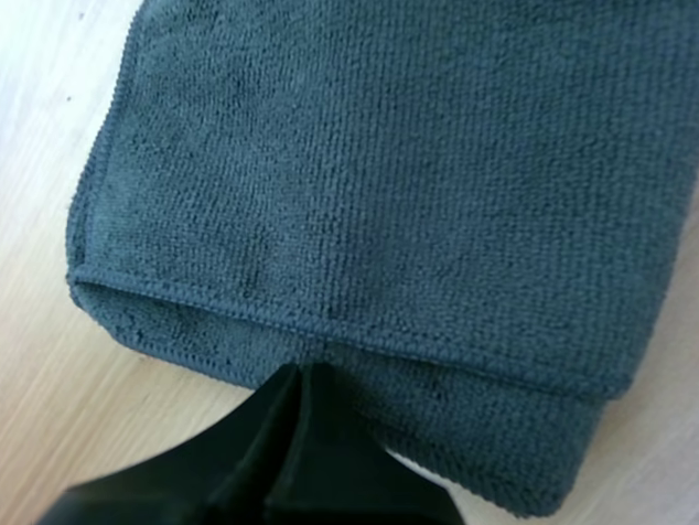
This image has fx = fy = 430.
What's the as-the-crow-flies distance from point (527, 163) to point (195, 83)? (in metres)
0.103m
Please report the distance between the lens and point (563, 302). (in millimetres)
92mm
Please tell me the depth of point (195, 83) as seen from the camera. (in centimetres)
13.6cm
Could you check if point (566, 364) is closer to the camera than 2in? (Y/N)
N
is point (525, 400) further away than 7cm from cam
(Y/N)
Y
